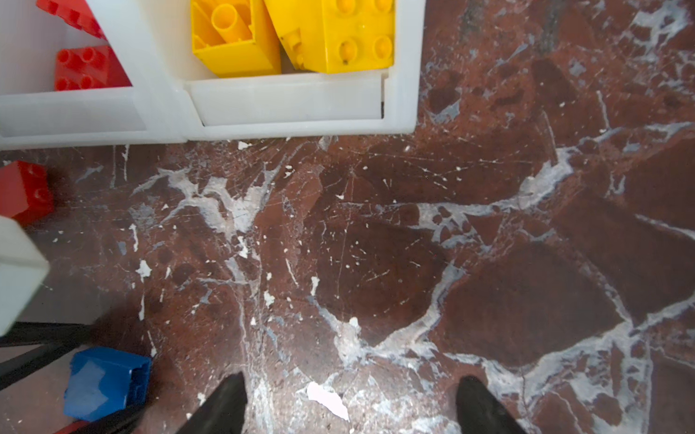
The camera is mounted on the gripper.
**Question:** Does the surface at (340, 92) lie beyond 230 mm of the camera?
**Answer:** nope

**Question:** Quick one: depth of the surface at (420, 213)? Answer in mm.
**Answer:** 175 mm

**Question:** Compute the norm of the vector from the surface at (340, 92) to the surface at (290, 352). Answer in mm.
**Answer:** 133 mm

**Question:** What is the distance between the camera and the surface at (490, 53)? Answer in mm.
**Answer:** 175 mm

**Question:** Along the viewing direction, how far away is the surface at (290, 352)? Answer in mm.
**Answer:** 180 mm

